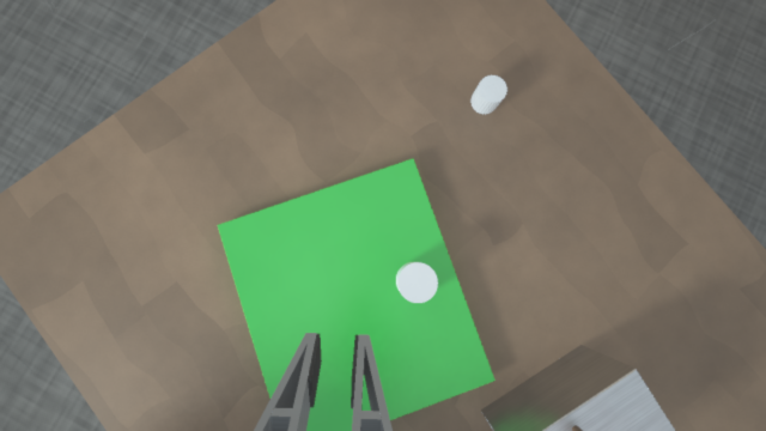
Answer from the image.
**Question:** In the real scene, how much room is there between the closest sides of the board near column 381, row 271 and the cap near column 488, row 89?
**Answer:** 6.2 cm

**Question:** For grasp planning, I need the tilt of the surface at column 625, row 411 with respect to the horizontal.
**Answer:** 0°

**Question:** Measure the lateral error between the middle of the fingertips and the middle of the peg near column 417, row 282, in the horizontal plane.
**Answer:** 4.2 cm

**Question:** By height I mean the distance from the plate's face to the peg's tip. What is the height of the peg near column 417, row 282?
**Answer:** 2.1 cm

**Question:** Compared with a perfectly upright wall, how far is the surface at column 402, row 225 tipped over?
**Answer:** 90°

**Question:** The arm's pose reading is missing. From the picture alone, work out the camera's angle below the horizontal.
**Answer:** 84°

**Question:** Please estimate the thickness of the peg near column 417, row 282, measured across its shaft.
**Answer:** 2.5 cm

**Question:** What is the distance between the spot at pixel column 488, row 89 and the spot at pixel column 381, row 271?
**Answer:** 14.7 cm

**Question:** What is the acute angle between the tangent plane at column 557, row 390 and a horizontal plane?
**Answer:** 90°

